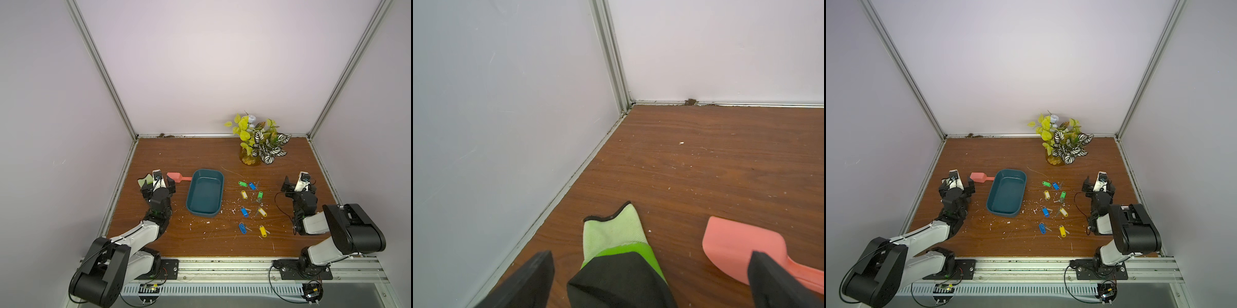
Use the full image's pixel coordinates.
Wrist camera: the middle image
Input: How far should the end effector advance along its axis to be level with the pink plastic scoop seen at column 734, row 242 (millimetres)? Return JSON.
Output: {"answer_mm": 81}
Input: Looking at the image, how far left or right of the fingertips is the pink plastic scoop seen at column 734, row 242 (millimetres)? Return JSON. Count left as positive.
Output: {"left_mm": -89}
